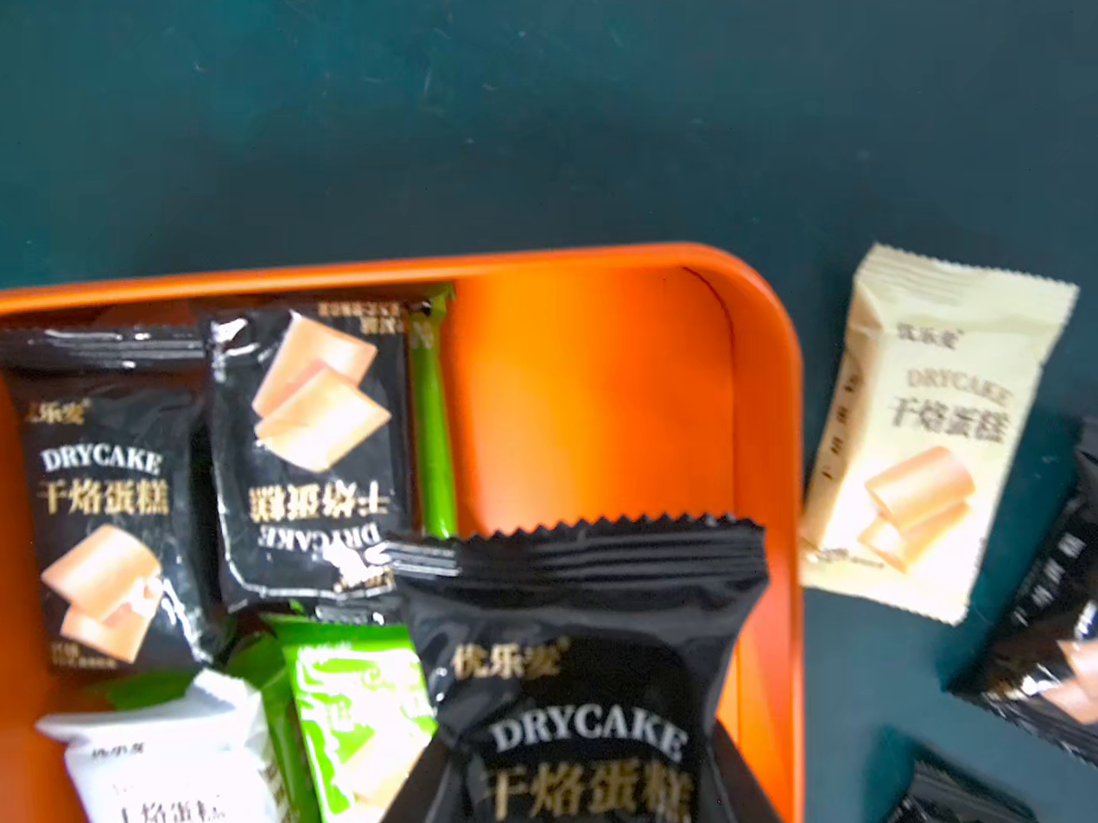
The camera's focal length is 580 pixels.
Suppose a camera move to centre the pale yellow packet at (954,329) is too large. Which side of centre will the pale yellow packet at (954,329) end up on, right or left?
left
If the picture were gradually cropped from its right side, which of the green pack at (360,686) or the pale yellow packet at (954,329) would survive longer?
the green pack
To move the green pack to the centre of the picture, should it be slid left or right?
right
